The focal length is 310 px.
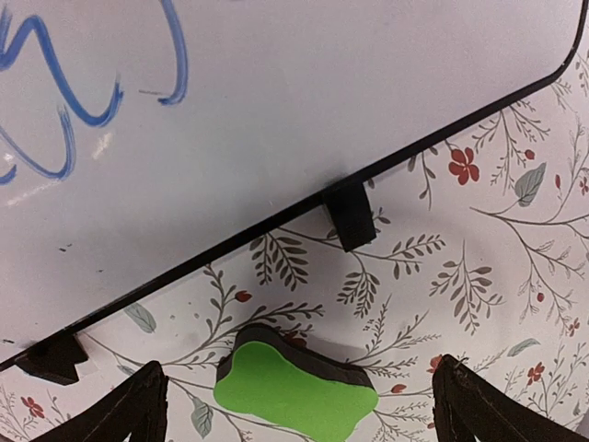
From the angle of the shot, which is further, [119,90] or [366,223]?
[366,223]

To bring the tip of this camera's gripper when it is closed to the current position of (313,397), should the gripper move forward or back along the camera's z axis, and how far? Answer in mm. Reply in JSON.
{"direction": "forward", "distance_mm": 28}

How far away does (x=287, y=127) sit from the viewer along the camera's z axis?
77 mm

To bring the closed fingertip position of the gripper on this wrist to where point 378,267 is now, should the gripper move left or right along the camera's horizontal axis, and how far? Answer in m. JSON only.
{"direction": "right", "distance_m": 0.035}

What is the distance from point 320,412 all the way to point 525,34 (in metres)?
0.18

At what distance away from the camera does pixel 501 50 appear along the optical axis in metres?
0.08

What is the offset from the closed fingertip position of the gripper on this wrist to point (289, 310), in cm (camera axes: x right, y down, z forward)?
(-0.4, -1.2, 4.0)

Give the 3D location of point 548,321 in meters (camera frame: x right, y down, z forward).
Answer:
(0.166, 0.067, 0.152)

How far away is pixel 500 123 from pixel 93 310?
7.99 inches

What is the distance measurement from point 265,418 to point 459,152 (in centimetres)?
15.2

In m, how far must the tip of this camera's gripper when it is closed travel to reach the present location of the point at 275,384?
0.03

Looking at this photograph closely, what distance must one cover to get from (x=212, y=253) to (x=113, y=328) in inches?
3.04

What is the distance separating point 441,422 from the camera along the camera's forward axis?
79mm

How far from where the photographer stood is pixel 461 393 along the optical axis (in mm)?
68

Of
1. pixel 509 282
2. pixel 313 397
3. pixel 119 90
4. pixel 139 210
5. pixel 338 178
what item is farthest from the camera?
pixel 509 282

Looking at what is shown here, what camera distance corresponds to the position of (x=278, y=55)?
6.3cm

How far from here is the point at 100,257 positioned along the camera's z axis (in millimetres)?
82

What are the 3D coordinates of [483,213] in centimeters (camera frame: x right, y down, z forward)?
(9.4, -0.3, 13.7)

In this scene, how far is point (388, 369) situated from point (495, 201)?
10.1 cm

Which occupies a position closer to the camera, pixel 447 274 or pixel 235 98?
pixel 235 98

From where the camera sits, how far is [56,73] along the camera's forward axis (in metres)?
0.04

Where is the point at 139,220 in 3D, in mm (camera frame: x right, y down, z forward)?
(-43, 0, 79)

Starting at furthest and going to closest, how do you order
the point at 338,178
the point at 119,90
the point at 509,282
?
the point at 509,282
the point at 338,178
the point at 119,90

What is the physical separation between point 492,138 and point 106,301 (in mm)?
186

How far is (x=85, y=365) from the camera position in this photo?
5.01 inches

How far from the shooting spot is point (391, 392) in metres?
0.14

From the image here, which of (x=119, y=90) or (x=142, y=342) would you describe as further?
(x=142, y=342)
